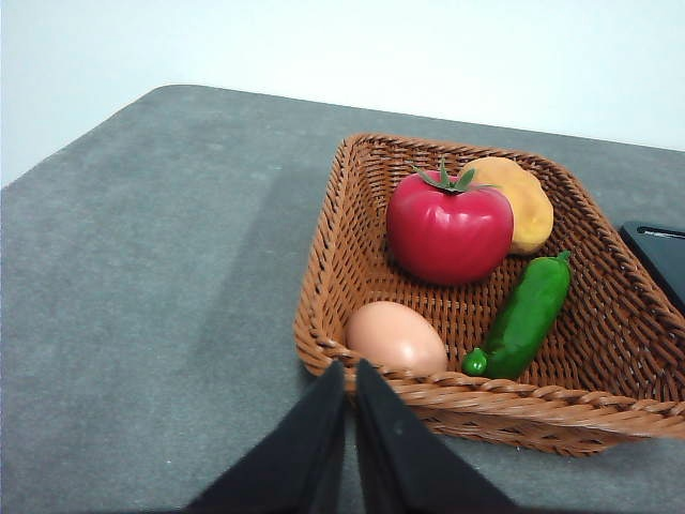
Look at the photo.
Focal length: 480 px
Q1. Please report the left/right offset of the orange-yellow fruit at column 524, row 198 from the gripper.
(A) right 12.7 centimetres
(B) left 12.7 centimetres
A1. (A) right 12.7 centimetres

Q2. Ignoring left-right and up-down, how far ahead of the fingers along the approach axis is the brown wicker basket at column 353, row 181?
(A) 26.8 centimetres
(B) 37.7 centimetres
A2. (A) 26.8 centimetres

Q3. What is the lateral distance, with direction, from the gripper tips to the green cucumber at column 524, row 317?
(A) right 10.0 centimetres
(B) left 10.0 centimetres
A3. (A) right 10.0 centimetres

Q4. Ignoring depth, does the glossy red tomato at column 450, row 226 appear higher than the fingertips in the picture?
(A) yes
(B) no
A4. (A) yes

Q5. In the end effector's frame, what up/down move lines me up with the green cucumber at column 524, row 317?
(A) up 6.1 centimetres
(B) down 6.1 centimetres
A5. (B) down 6.1 centimetres

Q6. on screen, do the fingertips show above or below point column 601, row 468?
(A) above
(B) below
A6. (A) above

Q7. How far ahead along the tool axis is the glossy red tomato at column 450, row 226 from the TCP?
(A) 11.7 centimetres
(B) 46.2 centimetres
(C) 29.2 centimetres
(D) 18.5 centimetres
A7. (D) 18.5 centimetres

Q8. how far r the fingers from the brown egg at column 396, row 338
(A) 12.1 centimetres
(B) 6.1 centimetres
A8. (A) 12.1 centimetres

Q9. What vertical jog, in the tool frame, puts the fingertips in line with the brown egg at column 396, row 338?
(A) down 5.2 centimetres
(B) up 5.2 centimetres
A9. (A) down 5.2 centimetres

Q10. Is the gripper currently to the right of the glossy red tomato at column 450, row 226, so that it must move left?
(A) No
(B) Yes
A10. (A) No

